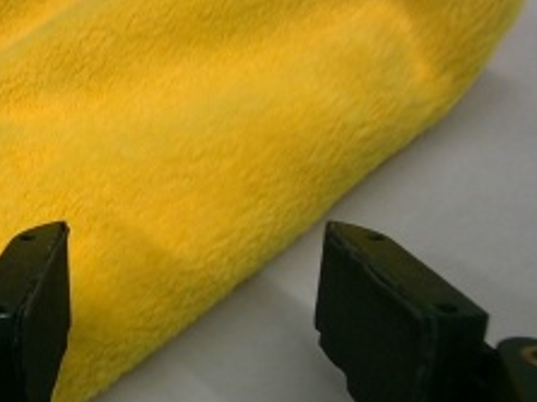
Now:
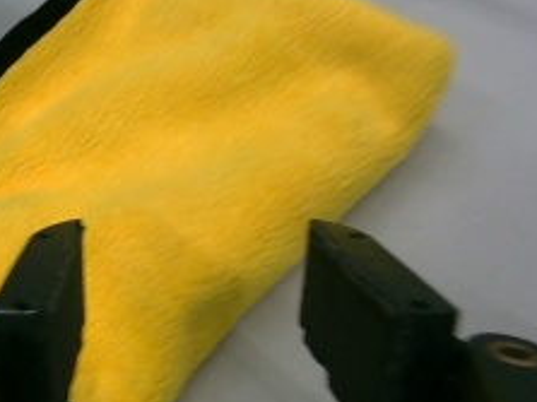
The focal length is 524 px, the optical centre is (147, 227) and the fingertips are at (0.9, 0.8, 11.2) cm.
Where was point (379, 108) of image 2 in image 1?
[416, 46]
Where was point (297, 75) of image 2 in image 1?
out of view
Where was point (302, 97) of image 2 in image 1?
[326, 25]
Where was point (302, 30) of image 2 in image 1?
out of view
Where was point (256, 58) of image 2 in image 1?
out of view
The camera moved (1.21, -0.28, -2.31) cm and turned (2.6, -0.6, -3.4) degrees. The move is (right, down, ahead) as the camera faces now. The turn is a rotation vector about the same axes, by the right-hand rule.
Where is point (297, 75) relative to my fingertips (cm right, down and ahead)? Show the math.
Same point in image 1: out of view, so can't triangulate
Estimated depth ≈ 17.6 cm
Right of the camera = (x - centre x) × depth / focal length = (297 - 147) × 17.6 / 524 = 5.0 cm
Down from the camera = (y - centre y) × depth / focal length = (75 - 227) × 17.6 / 524 = -5.1 cm
Offset = (right, down, depth) - fingertips = (5.0, -5.1, 17.6) - (0.9, 0.8, 11.2) = (4.1, -5.9, 6.4) cm
Between the fingers? no
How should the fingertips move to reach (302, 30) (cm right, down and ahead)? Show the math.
Same point in image 1: out of view, so can't triangulate
Estimated depth ≈ 17.7 cm
Right of the camera = (x - centre x) × depth / focal length = (302 - 147) × 17.7 / 524 = 5.2 cm
Down from the camera = (y - centre y) × depth / focal length = (30 - 227) × 17.7 / 524 = -6.7 cm
Offset = (right, down, depth) - fingertips = (5.2, -6.7, 17.7) - (0.9, 0.8, 11.2) = (4.3, -7.5, 6.5) cm
Between the fingers? no
